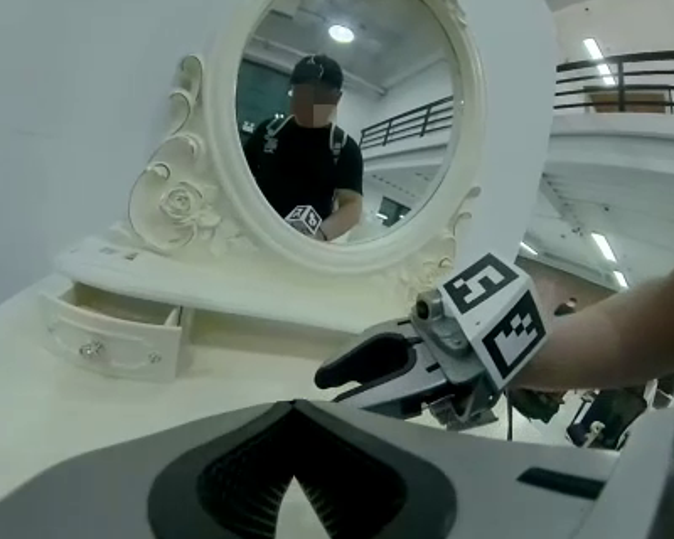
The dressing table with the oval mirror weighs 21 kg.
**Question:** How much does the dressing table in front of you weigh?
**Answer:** 21 kg

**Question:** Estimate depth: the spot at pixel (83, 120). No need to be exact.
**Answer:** 26 cm

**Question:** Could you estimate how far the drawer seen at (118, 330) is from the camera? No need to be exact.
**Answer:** 19 cm

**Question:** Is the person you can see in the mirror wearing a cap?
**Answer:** Yes, a dark cap.

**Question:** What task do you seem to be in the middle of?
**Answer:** Working at a dressing table

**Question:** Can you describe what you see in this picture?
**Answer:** A cream dressing table with an ornate oval mirror and a small drawer stands in a large indoor space, with a hand-held gripper bearing black-and-white markers reaching in from the right.

